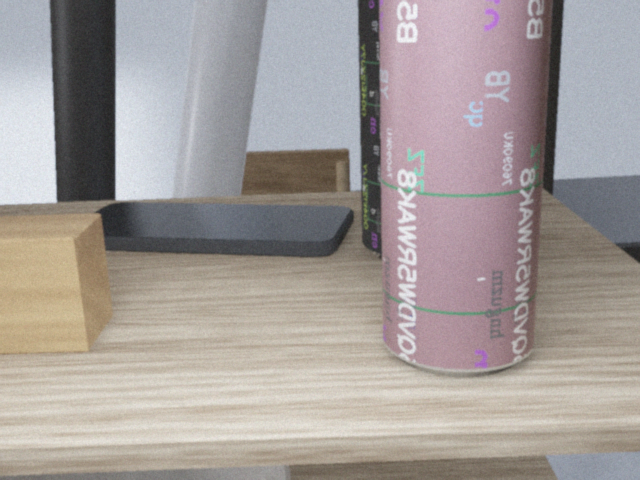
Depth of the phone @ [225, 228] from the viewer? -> 404 mm.
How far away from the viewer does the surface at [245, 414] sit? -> 234 mm.
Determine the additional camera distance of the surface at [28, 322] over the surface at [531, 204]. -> 38 mm.
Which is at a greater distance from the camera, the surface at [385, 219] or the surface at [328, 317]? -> The surface at [328, 317].
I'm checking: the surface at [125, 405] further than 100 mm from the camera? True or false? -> True.
